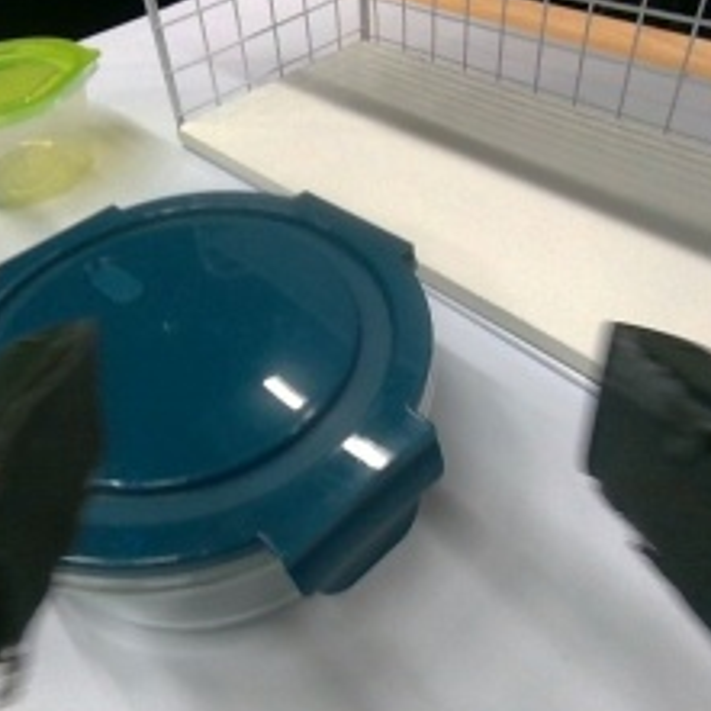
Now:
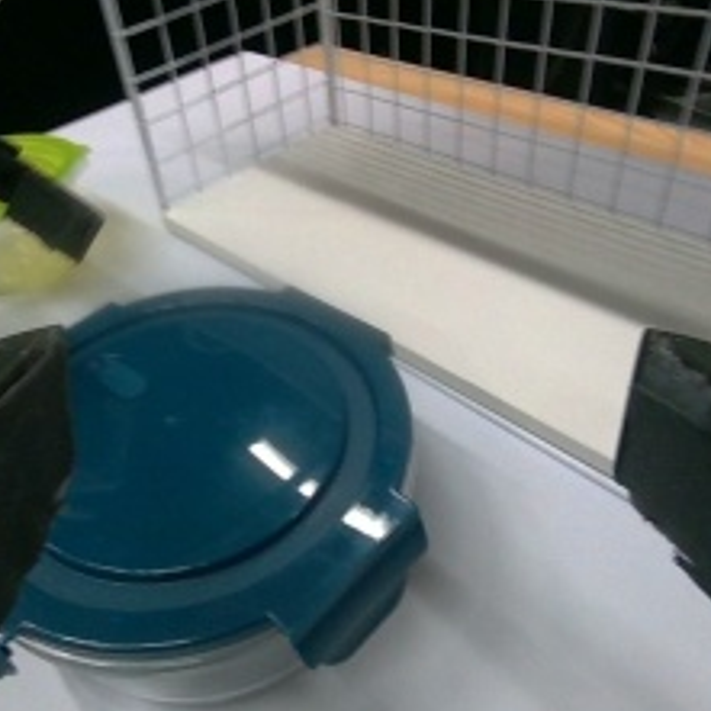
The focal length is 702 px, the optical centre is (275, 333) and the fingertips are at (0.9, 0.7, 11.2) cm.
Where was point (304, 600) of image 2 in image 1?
[300, 522]
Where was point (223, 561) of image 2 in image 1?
[217, 475]
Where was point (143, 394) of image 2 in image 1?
[139, 299]
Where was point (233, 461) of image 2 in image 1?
[232, 371]
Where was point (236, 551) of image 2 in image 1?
[231, 465]
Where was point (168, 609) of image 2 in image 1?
[156, 524]
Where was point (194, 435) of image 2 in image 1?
[192, 343]
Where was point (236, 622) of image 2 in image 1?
[227, 541]
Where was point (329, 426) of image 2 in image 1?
[341, 338]
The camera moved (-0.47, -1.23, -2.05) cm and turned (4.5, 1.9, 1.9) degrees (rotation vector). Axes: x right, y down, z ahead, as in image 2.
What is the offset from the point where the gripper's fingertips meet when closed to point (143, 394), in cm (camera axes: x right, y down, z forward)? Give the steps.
In image 1: (139, 299)
Lens distortion: small
Corrected for the turn = (139, 299) rotated by (-4.5, -1.9, -1.9) degrees = (115, 359)
Parallax in y = 359 - 394 = -35 px
Pixels from centre = 359 - 333 = 26 px
Depth = (focal length * move down - pixels from centre * move ahead) / parallax = (702 * (-1.23) - 26 * (-2.05)) / (-35) = (-863.46 - (-53.3)) / (-35) = -810.16 / (-35) = 23.1 cm
Right of the camera = (x - centre x) * depth / focal length = (143 - 275) * 23.1 / 702 = -4.3 cm
Down from the camera = (y - centre y) * depth / focal length = (394 - 333) * 23.1 / 702 = 2.0 cm
Offset = (right, down, depth) - fingertips = (-4.3, 2.0, 23.1) - (0.9, 0.7, 11.2) = (-5.2, 1.3, 11.9) cm
Between the fingers? no
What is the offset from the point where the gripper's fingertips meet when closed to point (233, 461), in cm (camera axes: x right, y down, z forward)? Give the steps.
In image 1: (232, 371)
Lens distortion: small
Corrected for the turn = (232, 371) rotated by (-4.5, -1.9, -1.9) degrees = (210, 429)
Parallax in y = 429 - 461 = -32 px
Pixels from centre = 429 - 333 = 96 px
Depth = (focal length * move down - pixels from centre * move ahead) / parallax = (702 * (-1.23) - 96 * (-2.05)) / (-32) = (-863.46 - (-196.8)) / (-32) = -666.66 / (-32) = 20.8 cm
Right of the camera = (x - centre x) * depth / focal length = (233 - 275) * 20.8 / 702 = -1.2 cm
Down from the camera = (y - centre y) * depth / focal length = (461 - 333) * 20.8 / 702 = 3.8 cm
Offset = (right, down, depth) - fingertips = (-1.2, 3.8, 20.8) - (0.9, 0.7, 11.2) = (-2.1, 3.1, 9.6) cm
Between the fingers? no
